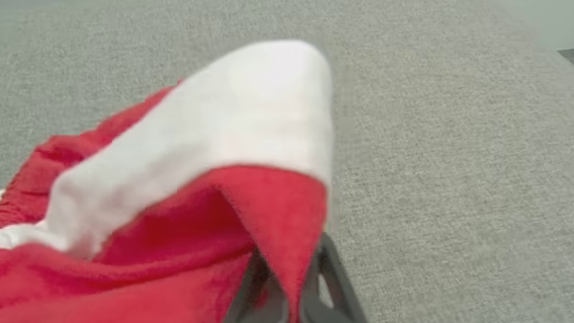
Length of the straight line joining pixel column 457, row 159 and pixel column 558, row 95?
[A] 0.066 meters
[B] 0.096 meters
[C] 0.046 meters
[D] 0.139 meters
B
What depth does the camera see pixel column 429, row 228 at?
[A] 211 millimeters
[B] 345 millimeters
A
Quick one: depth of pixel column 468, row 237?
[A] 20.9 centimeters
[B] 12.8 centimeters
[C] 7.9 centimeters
A
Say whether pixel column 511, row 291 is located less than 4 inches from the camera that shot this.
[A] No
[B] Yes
A
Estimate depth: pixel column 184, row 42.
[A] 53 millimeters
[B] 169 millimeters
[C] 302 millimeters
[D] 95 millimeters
C
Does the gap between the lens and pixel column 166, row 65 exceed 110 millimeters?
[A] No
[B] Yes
B
